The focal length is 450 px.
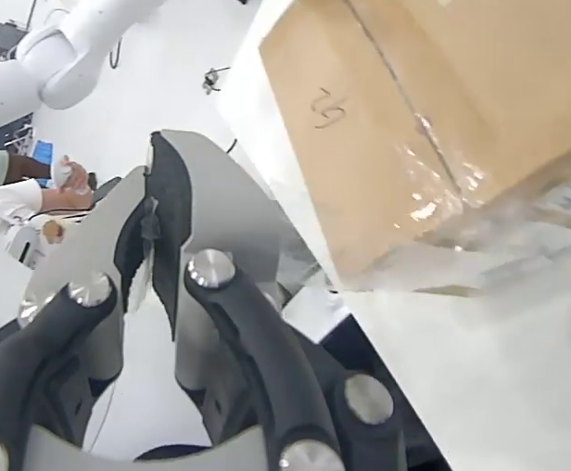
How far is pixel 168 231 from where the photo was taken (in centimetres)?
10.5

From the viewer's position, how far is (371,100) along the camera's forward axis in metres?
0.384

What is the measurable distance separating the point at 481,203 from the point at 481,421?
255 millimetres

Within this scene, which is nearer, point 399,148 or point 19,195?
point 399,148

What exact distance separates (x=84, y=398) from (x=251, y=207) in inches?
2.06

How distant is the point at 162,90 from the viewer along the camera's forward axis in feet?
8.839

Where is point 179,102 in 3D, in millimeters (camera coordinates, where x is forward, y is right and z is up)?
(2481, -625, 773)

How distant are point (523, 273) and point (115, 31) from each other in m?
0.562

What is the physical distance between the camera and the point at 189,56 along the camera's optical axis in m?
2.492

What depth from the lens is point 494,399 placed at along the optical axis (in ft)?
1.514

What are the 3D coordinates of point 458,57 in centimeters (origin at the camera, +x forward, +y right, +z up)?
(32.3, 11.8, 12.2)

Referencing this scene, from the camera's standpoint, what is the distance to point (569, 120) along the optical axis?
0.269 m

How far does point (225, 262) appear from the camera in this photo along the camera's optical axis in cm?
8.6

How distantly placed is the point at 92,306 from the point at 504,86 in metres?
0.296

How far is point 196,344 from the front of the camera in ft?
0.287

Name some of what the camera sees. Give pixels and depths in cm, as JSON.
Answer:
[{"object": "box", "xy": [477, 67], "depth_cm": 31.2}]

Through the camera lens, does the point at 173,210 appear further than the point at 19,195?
No
